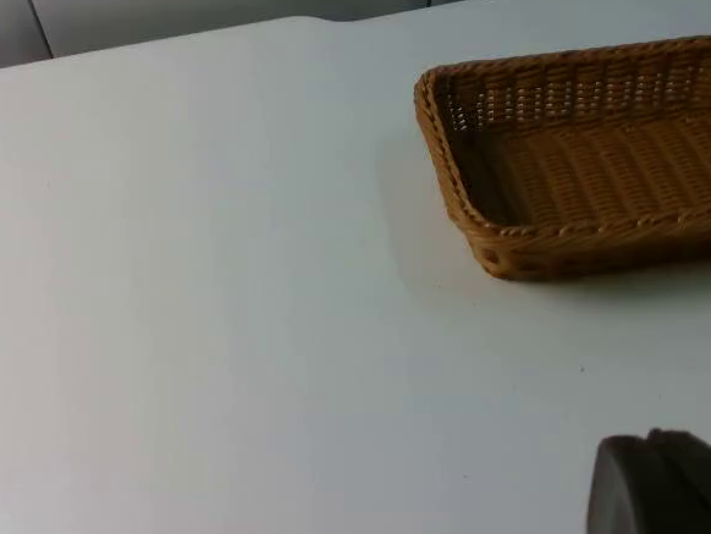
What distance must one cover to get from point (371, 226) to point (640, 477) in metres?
0.462

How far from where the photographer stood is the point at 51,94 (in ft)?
2.277

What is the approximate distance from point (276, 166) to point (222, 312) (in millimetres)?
154

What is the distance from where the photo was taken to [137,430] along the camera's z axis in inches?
17.64

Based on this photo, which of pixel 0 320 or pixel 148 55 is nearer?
pixel 0 320

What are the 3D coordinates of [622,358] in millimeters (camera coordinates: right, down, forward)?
(167, 57, 467)

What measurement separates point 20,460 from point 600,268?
14.94 inches

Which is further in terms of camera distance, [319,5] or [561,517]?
[319,5]

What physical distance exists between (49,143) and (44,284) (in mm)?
167

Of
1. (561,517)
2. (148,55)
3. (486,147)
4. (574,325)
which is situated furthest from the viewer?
(148,55)

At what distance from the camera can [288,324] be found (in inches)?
19.59

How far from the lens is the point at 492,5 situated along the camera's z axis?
0.773 metres

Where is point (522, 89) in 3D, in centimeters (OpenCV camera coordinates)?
(13.2, -14.0, 59.4)

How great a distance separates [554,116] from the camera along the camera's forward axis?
2.006 feet

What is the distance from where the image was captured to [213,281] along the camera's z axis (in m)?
0.526

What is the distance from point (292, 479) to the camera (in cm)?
42.3

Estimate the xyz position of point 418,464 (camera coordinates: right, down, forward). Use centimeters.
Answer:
(3.6, 11.2, 42.5)

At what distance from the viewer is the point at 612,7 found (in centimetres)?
75.5

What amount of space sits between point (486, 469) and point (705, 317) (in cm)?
18.6

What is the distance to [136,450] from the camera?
43.9 cm

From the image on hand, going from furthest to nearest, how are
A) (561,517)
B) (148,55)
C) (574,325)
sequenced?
(148,55), (574,325), (561,517)

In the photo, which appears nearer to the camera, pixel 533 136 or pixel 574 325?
pixel 574 325

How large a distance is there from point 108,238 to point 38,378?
0.124 meters
